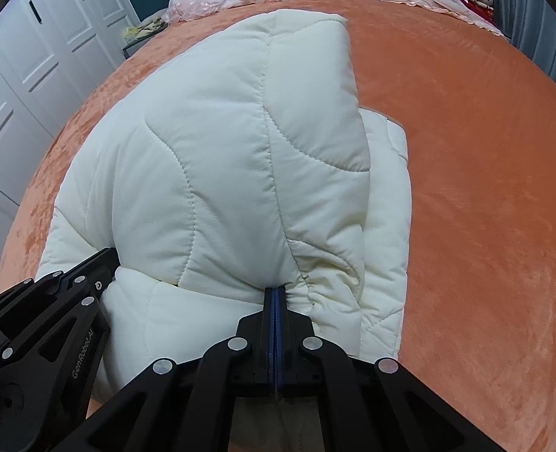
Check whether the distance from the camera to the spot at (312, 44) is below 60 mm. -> No
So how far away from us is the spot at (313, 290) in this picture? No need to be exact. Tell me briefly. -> Estimated at 110 mm.
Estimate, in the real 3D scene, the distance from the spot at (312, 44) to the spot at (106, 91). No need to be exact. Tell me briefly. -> Approximately 682 mm.
